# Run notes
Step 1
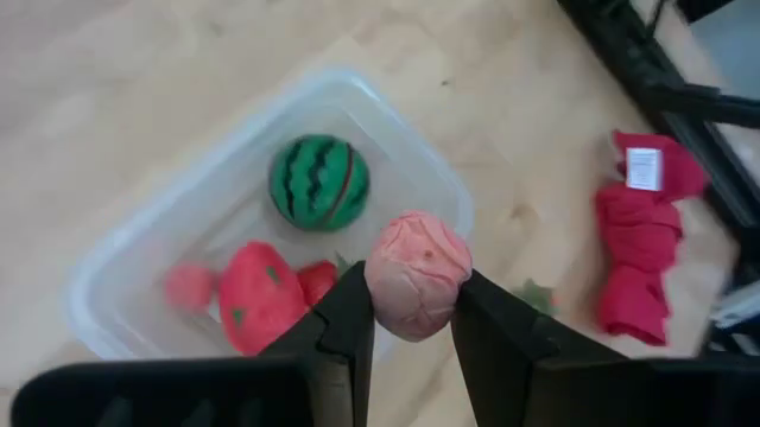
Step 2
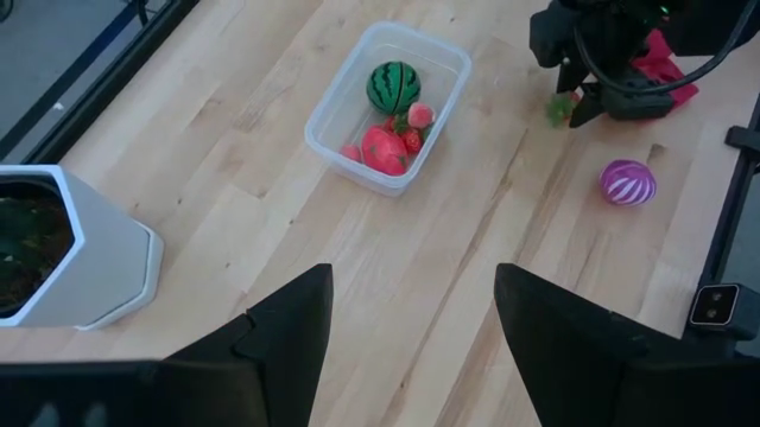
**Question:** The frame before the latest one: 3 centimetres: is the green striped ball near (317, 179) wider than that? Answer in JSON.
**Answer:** {"result": true}

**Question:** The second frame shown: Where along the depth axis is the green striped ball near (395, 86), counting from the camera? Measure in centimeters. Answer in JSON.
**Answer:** {"result_cm": 42.1}

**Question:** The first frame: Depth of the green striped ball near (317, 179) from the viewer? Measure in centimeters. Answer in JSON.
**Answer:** {"result_cm": 21.2}

